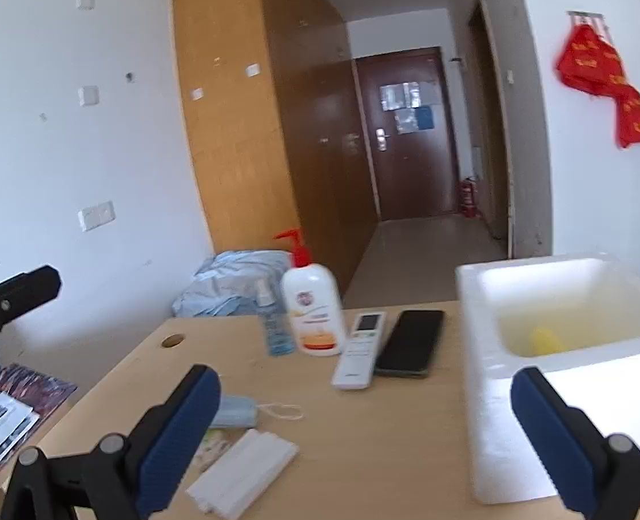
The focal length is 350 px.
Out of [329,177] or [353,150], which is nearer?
[329,177]

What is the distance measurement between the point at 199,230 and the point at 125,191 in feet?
1.920

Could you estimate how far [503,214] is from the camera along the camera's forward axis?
8.894 ft

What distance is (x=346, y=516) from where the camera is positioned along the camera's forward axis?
0.853 ft

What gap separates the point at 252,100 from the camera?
167.1 centimetres

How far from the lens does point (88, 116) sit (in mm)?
1178

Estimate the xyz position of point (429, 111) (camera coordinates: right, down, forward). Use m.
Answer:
(1.219, -1.726, 3.658)

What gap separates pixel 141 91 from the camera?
4.827 ft

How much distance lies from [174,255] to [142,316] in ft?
1.264

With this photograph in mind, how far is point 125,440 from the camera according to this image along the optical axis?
68 millimetres

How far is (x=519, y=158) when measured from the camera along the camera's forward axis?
177.3 cm

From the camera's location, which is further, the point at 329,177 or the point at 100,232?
the point at 329,177

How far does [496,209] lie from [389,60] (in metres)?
2.205

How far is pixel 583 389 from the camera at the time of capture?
162mm

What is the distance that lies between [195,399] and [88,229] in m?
1.461

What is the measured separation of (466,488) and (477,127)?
11.008ft

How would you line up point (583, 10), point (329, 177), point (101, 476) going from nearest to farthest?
point (101, 476) < point (583, 10) < point (329, 177)

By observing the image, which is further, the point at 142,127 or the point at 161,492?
the point at 142,127

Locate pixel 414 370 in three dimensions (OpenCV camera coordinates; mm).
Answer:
(121, 143, 427)

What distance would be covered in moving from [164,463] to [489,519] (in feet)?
0.941

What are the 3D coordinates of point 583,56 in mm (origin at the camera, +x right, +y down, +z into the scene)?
(1061, -876, 970)

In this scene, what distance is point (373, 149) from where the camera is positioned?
13.097ft

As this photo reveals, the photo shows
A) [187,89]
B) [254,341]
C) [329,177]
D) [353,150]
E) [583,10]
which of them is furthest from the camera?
[353,150]
